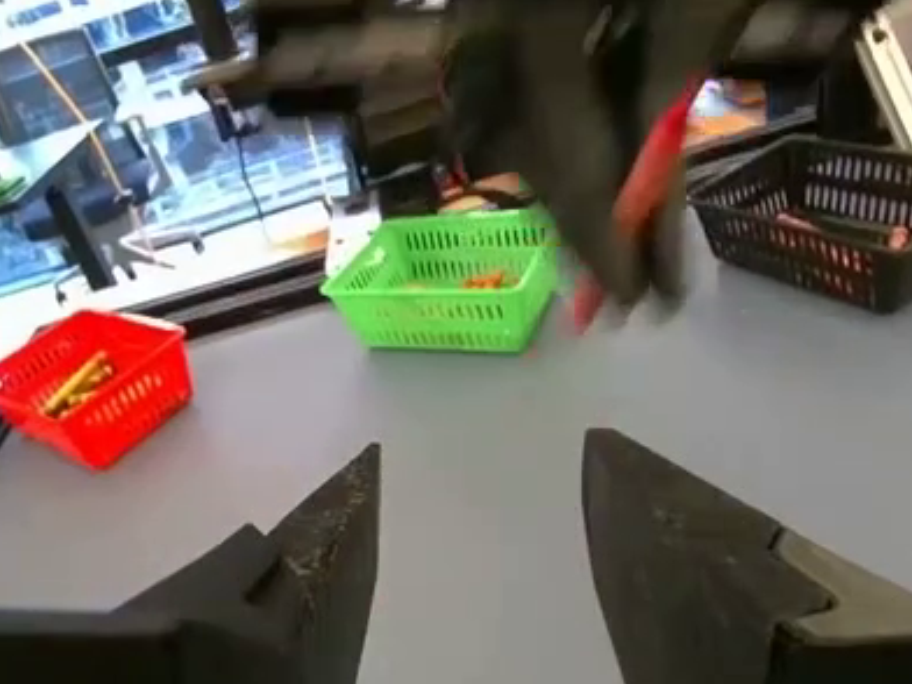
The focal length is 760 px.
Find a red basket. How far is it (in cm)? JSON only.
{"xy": [133, 403], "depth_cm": 52.9}
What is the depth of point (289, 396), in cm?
53.9
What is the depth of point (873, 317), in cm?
44.0
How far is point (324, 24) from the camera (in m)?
0.20
